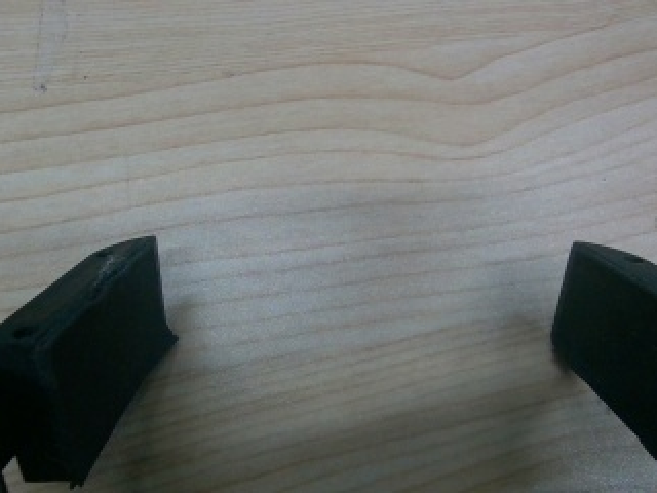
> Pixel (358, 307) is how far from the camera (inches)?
4.0 in.
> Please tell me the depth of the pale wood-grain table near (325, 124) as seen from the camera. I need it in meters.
0.126 m.
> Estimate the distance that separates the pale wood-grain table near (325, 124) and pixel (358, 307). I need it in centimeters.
5.4 cm.
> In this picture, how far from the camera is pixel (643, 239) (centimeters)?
11.2 cm.
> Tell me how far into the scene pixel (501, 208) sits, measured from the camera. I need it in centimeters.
11.5 cm.
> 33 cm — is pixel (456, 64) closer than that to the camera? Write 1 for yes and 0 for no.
1
